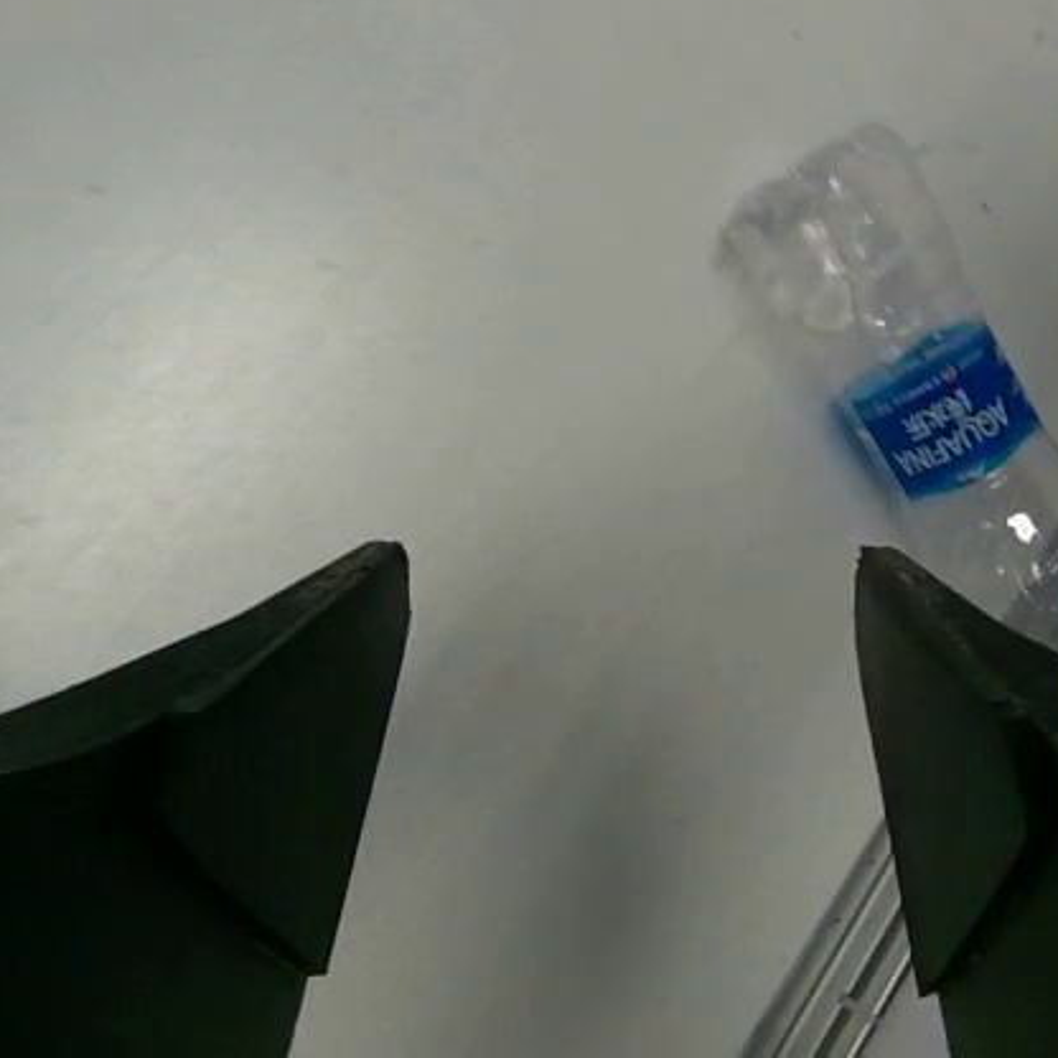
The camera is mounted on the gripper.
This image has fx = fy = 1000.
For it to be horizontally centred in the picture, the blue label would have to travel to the left.
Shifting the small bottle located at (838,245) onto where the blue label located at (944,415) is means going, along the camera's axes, 3.3 centimeters to the right, 5.8 centimeters down and 1.0 centimeters back.
